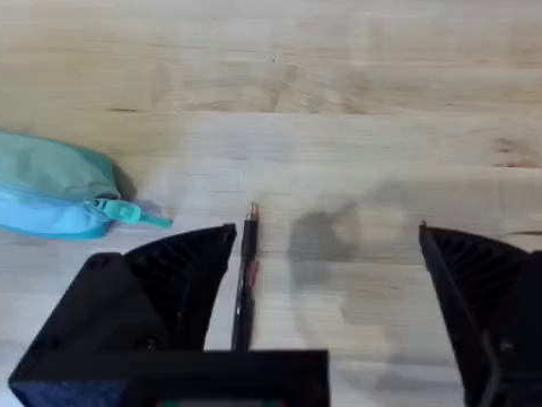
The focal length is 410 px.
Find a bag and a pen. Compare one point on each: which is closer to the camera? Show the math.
Bag: pixel (35, 193), depth ~ 31.8 cm
Pen: pixel (244, 282), depth ~ 38.2 cm
Depths: 31.8 < 38.2
Closer: bag
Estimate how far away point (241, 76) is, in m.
0.399
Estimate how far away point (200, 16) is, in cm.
40.5
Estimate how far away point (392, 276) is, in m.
0.377
